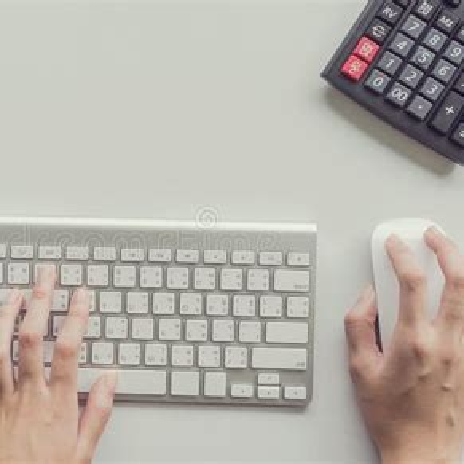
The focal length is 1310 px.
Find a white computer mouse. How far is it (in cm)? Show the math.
Location: (389, 276)
Edges: (388, 345), (410, 219)
Span in the image = sqrt((410 - 388)**2 + (345 - 219)**2) = 128 px
Actual span ~ 9.2 cm
Depth = focal length * actual span / span in the image = 1310 * 9.2 / 128 = 94.2 cm
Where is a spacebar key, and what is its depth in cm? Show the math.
Location: (128, 381)
Edges: (78, 378), (166, 383)
Span in the image = sqrt((166 - 78)**2 + (383 - 378)**2) = 88 px
Actual span ~ 6.4 cm
Depth = focal length * actual span / span in the image = 1310 * 6.4 / 88 = 95.3 cm
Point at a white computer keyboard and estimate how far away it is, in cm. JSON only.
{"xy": [137, 302], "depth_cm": 94.2}
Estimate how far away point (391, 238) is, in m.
0.940
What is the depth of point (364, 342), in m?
0.941
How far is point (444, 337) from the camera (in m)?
0.925
